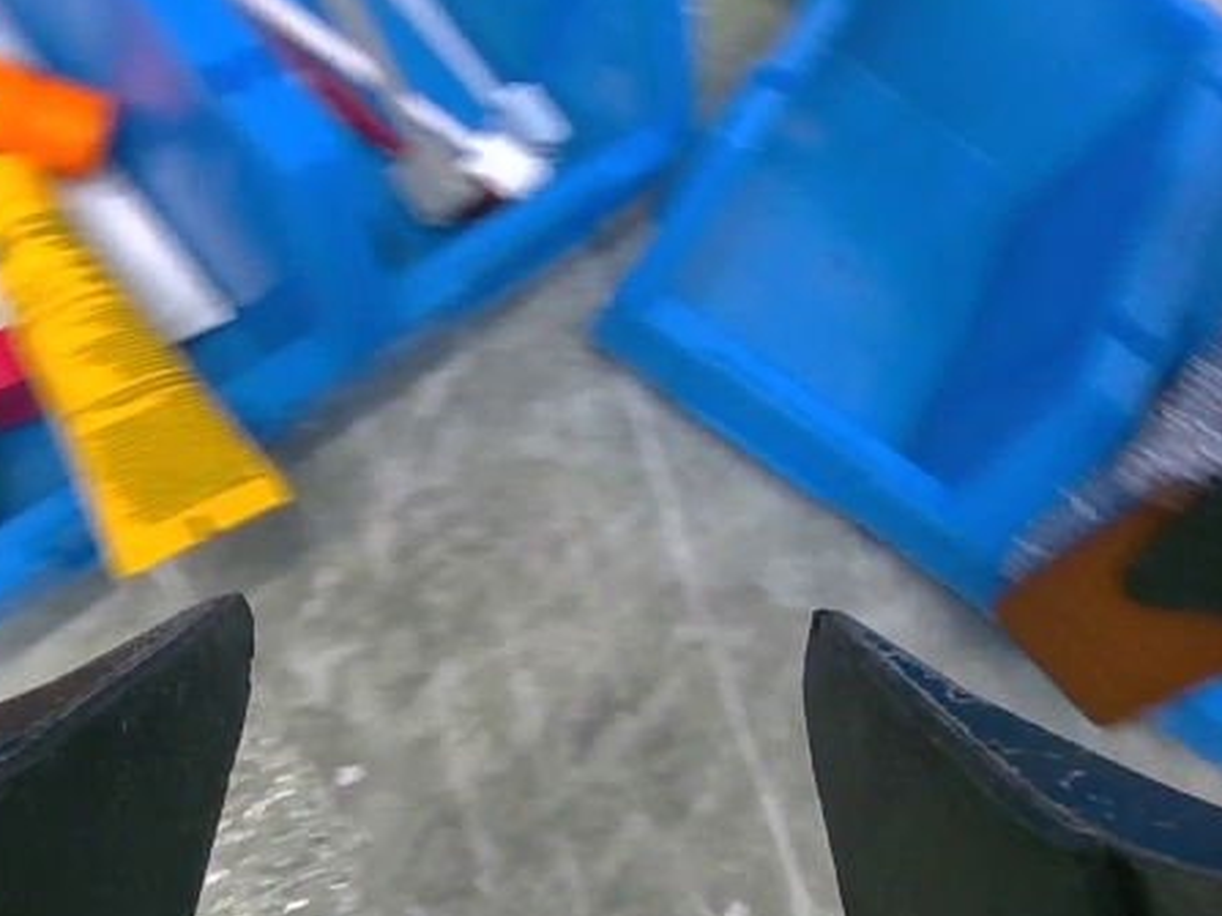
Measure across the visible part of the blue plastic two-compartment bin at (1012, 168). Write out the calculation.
Physical size ≈ 16.8 cm
Edges: (765, 66), (1163, 378)
Size in pixels = √((1163 - 765)² + (378 - 66)²) = 506 px
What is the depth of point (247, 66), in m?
0.285
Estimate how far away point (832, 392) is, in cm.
44.7
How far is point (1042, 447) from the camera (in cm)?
35.0
